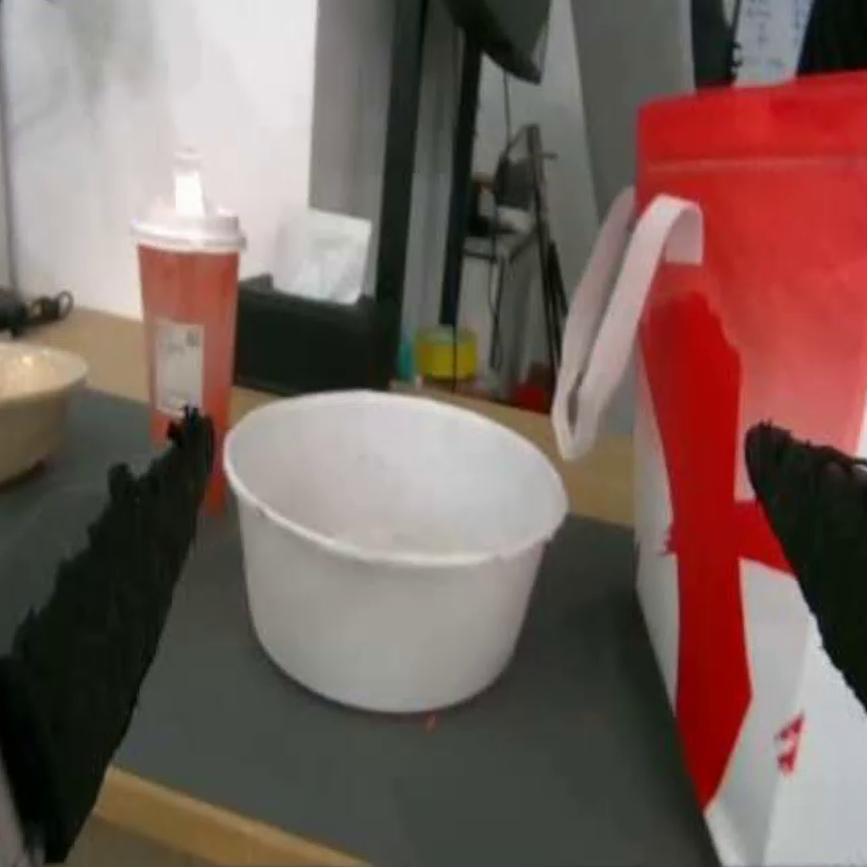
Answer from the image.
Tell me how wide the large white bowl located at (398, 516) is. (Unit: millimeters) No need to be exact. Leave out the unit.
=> 184
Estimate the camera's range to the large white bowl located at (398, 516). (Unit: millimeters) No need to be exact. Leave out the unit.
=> 552
